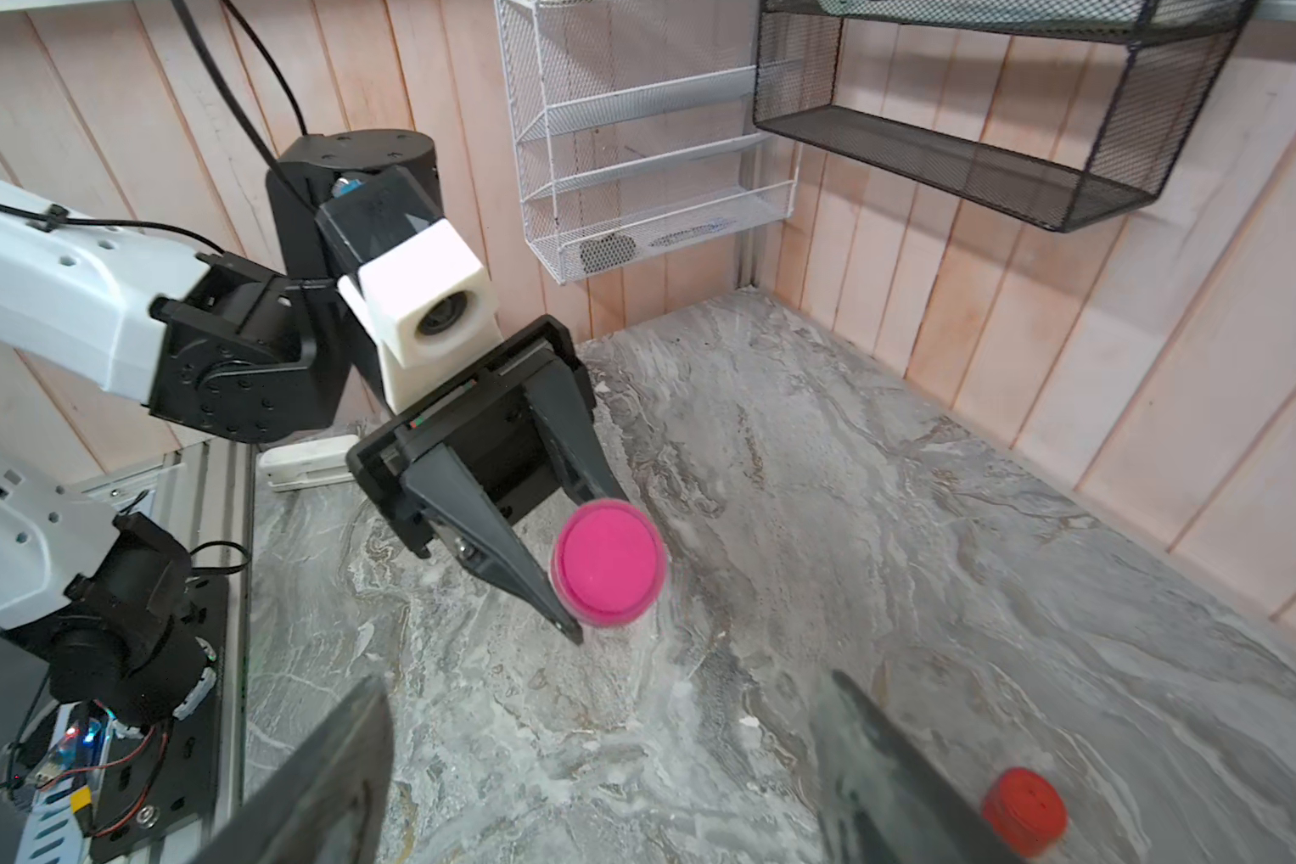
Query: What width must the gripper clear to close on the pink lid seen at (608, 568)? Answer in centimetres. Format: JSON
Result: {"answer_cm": 3.2}
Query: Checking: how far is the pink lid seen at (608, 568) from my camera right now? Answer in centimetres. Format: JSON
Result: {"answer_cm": 16.3}
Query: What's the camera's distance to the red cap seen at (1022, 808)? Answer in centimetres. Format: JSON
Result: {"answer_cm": 32.3}
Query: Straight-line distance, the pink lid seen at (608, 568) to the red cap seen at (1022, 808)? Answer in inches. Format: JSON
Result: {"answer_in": 13.2}
